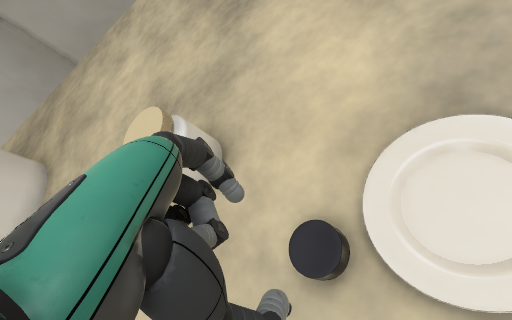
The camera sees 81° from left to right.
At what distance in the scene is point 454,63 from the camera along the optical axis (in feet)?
0.99

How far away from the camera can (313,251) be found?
28.1 centimetres

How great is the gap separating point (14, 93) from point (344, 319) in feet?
8.74

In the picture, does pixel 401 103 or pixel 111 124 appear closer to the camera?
pixel 401 103

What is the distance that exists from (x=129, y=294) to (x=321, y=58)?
0.39 metres

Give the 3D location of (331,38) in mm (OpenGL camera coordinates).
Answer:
(103, 165, -407)

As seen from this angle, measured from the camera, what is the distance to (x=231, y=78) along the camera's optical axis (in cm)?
49.7

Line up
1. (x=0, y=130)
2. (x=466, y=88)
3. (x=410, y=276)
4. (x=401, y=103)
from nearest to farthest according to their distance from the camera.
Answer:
(x=410, y=276) → (x=466, y=88) → (x=401, y=103) → (x=0, y=130)

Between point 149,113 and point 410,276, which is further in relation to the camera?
point 149,113

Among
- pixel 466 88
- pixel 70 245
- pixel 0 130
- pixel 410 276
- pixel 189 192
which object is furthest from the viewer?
pixel 0 130

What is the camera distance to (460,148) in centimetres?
26.2

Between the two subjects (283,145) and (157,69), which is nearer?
(283,145)

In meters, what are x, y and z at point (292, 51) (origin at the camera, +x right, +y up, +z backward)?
(0.054, 0.160, -0.440)

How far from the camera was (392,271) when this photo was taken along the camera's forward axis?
10.24 inches

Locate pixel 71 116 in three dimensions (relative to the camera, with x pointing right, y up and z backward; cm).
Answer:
(-51.8, 12.2, -83.9)

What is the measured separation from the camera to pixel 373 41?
0.37 metres

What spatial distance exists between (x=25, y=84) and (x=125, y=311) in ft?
9.36

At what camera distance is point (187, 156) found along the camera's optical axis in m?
0.15

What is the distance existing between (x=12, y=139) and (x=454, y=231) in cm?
134.0

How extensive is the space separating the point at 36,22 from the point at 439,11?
328.7 centimetres

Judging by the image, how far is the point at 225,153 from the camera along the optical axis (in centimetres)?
43.4

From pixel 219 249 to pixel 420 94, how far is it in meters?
0.29

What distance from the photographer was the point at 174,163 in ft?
0.40
